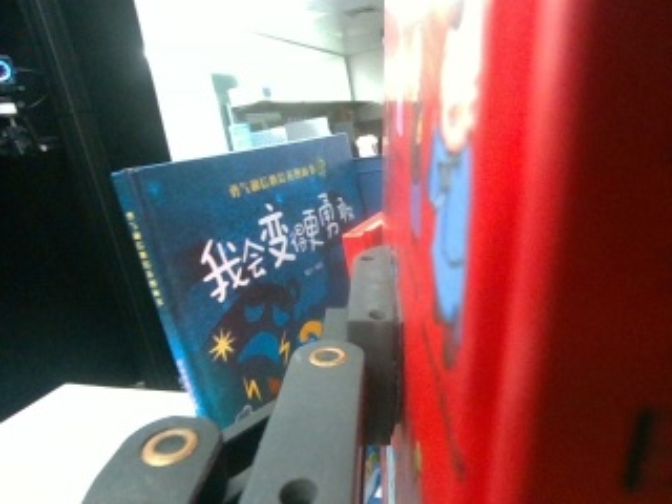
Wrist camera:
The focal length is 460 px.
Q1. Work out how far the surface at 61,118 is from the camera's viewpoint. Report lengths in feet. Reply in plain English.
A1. It's roughly 4.8 ft from the lens.

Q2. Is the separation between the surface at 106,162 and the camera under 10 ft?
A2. Yep

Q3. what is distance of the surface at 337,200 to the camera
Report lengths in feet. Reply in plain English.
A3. I'd estimate 1.2 ft.

